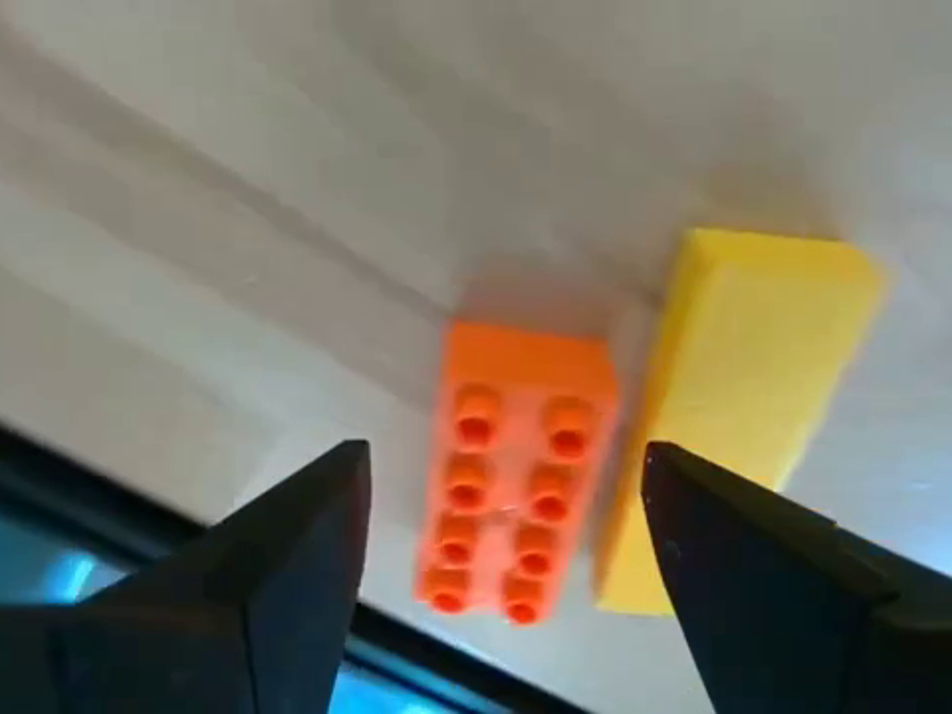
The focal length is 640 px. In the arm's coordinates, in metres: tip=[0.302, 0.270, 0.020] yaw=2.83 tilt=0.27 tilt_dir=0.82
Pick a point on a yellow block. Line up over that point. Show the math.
Yellow block: pixel (734, 405)
Where the gripper would land: (515, 456)
Error right in the picture ≈ 0.036 m
Error up in the picture ≈ 0.009 m
Picture right, in the arm's axes = (cos(yaw), sin(yaw)) = (cos(2.83), sin(2.83)) = (-0.952, 0.307)
Picture up, in the arm's axes = (-sin(yaw), cos(yaw)) = (-0.307, -0.952)
Move = error right · picture right + error up · picture up = 0.036 · (-0.952, 0.307) + 0.009 · (-0.307, -0.952) = (-0.037, 0.002) m
Target = tip + move = (0.302, 0.270) + (-0.037, 0.002) = (0.265, 0.272) m
Distance to move = √((-0.037)² + 0.002²) = 0.037 m
Lined up already (within 0.02 m)? 0.037 ≥ 0.02, so no
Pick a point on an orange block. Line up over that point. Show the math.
Orange block: pixel (512, 494)
Where the gripper would land: (515, 456)
Error right in the picture ≈ 0.000 m
Error up in the picture ≈ -0.009 m
Picture right, in the arm's axes = (cos(yaw), sin(yaw)) = (cos(2.83), sin(2.83)) = (-0.952, 0.307)
Picture up, in the arm's axes = (-sin(yaw), cos(yaw)) = (-0.307, -0.952)
Move = error right · picture right + error up · picture up = 0.000 · (-0.952, 0.307) + (-0.009) · (-0.307, -0.952) = (0.003, 0.009) m
Target = tip + move = (0.302, 0.270) + (0.003, 0.009) = (0.305, 0.279) m
Distance to move = √(0.003² + 0.009²) = 0.009 m
Lined up already (within 0.02 m)? 0.009 < 0.02, so yes
